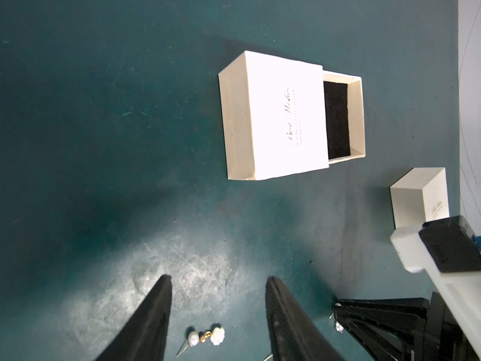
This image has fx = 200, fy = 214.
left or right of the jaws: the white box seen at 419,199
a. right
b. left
a
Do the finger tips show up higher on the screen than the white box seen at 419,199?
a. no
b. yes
a
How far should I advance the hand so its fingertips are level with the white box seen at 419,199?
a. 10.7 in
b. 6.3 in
b
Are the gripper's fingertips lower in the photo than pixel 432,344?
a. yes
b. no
b
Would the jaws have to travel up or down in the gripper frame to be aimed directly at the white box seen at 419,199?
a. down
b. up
a
